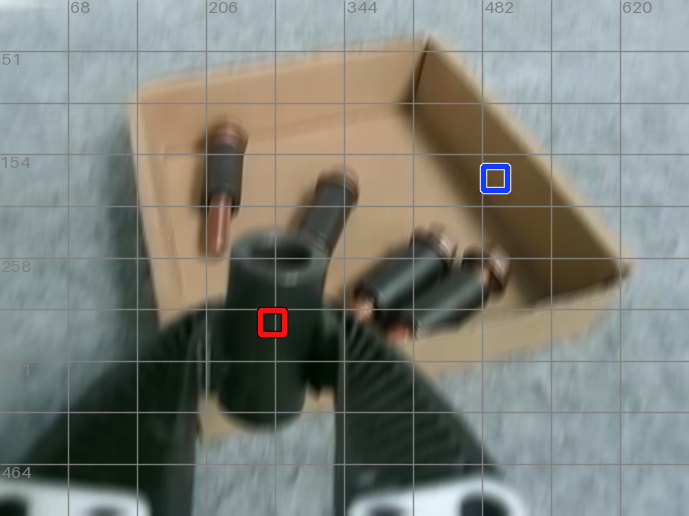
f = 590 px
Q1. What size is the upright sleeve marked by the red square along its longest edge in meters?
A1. about 0.040m

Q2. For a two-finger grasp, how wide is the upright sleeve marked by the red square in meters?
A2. about 0.021m

